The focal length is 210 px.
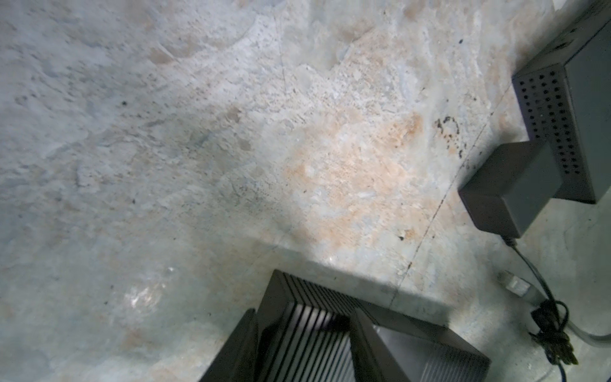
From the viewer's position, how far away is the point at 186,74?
3.59 inches

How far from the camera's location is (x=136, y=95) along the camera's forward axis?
0.284ft

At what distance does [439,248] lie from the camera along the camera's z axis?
5.68 inches

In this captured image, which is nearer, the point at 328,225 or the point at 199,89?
the point at 199,89

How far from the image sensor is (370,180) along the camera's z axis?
0.404 ft

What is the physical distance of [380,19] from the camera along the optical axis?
0.116 m

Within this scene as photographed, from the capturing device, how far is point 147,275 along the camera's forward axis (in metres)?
0.094

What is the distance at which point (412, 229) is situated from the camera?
0.445 feet

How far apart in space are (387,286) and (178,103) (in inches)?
5.71

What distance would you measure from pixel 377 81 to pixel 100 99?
0.421 feet

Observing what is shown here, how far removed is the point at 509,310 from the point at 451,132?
0.150m

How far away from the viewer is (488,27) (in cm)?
13.9

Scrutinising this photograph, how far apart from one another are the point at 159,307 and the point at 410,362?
123 millimetres

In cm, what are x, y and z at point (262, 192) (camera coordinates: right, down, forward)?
(-1.9, -0.2, 10.5)

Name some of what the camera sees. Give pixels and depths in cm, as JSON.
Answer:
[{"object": "perforated black box", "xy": [545, 109], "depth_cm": 14.5}, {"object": "power adapter", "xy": [509, 188], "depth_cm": 12.3}]

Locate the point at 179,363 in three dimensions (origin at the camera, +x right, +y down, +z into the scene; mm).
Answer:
(-57, 74, 101)

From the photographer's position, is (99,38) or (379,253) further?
(379,253)

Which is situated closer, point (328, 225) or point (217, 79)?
point (217, 79)
